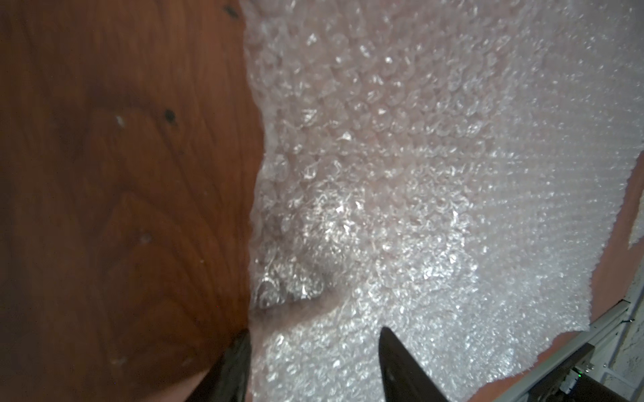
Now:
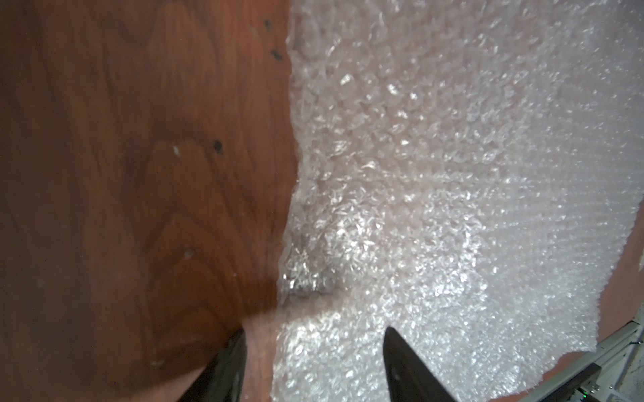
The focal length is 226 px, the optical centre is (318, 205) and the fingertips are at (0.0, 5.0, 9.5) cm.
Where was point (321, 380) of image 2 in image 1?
[305, 372]
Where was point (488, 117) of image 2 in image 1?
[471, 86]
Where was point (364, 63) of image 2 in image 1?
[331, 21]
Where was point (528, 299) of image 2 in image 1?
[520, 279]
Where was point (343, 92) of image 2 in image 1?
[310, 54]
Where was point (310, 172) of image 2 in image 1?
[278, 144]
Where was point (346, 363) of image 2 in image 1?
[332, 353]
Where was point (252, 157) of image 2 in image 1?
[210, 128]
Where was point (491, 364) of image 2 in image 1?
[485, 348]
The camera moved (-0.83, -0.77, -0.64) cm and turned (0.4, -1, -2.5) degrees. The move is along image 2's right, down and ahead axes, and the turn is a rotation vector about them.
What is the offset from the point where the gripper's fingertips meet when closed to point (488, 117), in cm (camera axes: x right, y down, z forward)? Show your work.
In image 1: (471, 86)
Lens distortion: small
With the camera's turn undone = (471, 86) rotated by (-0.4, 1, 2.5) degrees = (481, 93)
Parallax in y = 93 − 117 = -24 px
Pixels from centre = 93 − 205 = -112 px
Depth = (focal length × move down − pixels from centre × move ahead) ÷ parallax = (226 × (-0.77) − (-112) × (-0.64)) ÷ (-24) = (-174.02 − 71.68) ÷ (-24) = -245.7 ÷ (-24) = 10.2 cm
Right of the camera ≈ 7.8 cm
Down from the camera ≈ -3.7 cm
Offset = (right, down, depth) − fingertips = (7.8, -3.7, 10.2) − (0.0, 5.0, 9.5) = (7.8, -8.7, 0.7) cm
If I closed now, would that point be between the fingertips? no
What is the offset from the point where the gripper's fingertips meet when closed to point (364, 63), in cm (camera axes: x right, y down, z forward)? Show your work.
In image 1: (331, 21)
Lens distortion: small
With the camera's turn undone = (331, 21) rotated by (-0.4, 1, 2.5) degrees = (343, 24)
Parallax in y = 24 − 63 = -39 px
Pixels from centre = 24 − 205 = -181 px
Depth = (focal length × move down − pixels from centre × move ahead) ÷ parallax = (226 × (-0.77) − (-181) × (-0.64)) ÷ (-39) = (-174.02 − 115.84) ÷ (-39) = -289.86 ÷ (-39) = 7.4 cm
Right of the camera ≈ 1.5 cm
Down from the camera ≈ -4.4 cm
Offset = (right, down, depth) − fingertips = (1.5, -4.4, 7.4) − (0.0, 5.0, 9.5) = (1.5, -9.4, -2.1) cm
If I closed now, would that point be between the fingertips? no
